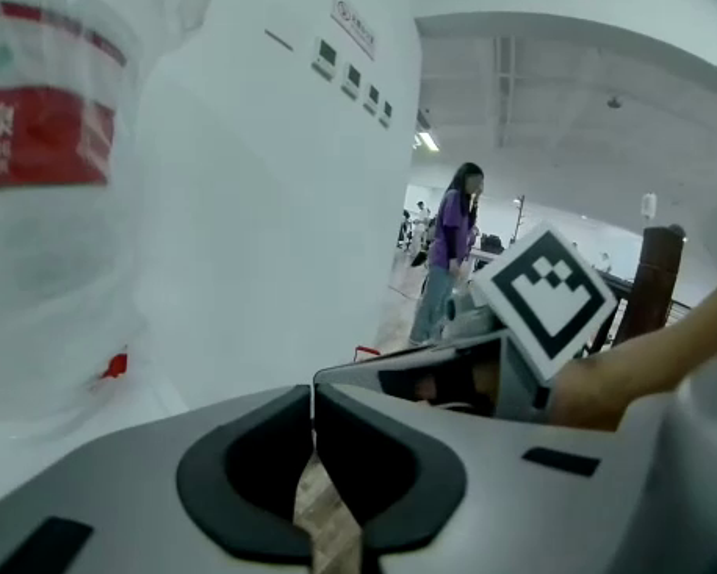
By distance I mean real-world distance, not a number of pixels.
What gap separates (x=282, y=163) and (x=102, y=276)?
0.423m

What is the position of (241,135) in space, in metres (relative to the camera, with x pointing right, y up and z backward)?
(-0.201, 0.276, -0.344)

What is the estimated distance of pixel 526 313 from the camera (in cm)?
10.4

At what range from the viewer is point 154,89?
190mm

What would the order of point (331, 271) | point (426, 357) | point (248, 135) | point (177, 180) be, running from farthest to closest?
point (331, 271) > point (248, 135) > point (177, 180) > point (426, 357)

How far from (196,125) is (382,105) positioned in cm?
70.0

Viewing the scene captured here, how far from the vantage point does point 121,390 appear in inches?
5.85

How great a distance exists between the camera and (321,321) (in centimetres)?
78.2

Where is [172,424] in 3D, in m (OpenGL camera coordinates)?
(-0.061, -0.049, -0.059)

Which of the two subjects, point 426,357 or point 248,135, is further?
point 248,135

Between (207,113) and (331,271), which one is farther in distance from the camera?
(331,271)

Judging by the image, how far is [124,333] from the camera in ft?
0.512

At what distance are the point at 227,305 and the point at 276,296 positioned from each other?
0.450 ft

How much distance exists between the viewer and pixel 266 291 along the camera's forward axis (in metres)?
0.518

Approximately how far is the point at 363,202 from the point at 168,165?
0.628 meters

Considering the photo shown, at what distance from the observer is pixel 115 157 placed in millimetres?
98

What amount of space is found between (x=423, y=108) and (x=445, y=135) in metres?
1.114

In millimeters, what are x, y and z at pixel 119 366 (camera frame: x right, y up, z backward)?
(-226, -82, -153)

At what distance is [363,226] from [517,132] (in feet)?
16.734

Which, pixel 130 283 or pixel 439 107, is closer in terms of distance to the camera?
pixel 130 283

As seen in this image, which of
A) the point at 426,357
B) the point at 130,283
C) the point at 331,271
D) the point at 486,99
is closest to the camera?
the point at 426,357

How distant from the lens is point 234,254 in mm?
412

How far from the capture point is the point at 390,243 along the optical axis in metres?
1.135
